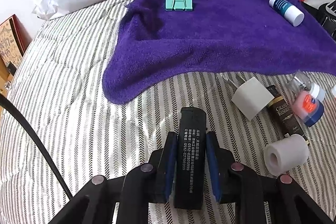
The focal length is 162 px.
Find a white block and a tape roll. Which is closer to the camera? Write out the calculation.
White block: pixel (252, 98), depth ≈ 13.1 cm
Tape roll: pixel (286, 153), depth ≈ 10.3 cm
Compare the depths: 10.3 < 13.1
Closer: tape roll
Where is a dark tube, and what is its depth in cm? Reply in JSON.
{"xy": [286, 121], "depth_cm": 13.8}
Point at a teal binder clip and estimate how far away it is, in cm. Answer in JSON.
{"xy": [179, 2], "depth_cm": 21.9}
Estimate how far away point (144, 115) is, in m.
0.14
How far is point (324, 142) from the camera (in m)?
0.14
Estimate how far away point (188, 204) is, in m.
0.09
